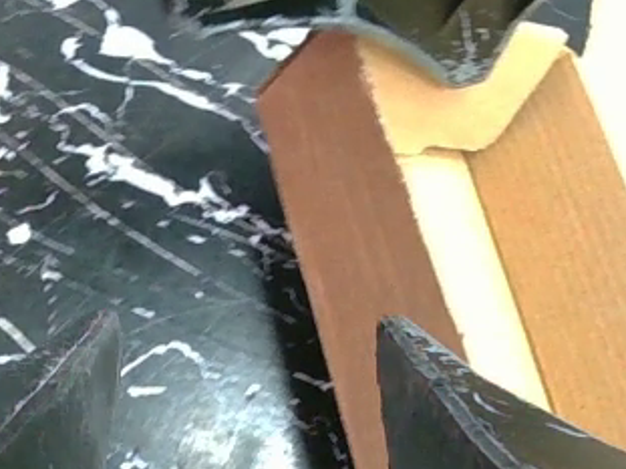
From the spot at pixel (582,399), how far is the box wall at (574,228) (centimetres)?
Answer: It comes to 5.3 cm.
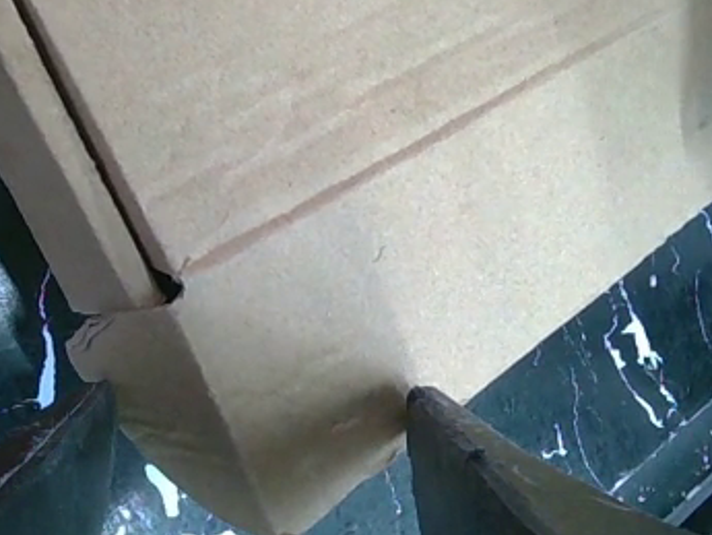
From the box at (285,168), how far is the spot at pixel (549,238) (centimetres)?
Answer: It comes to 6.5 cm.
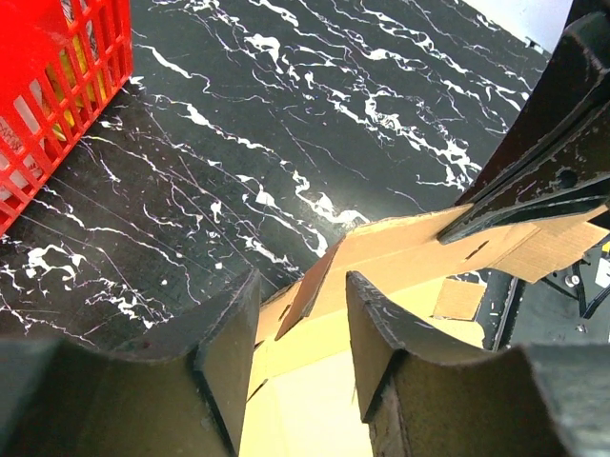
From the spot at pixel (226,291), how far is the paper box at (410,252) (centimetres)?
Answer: It comes to 13.5 cm.
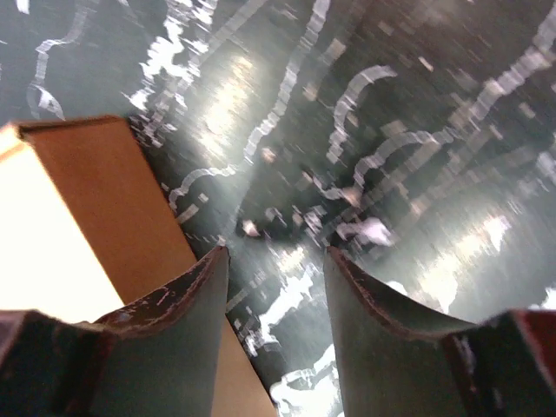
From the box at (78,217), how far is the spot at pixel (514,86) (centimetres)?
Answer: It comes to 15.8 cm.
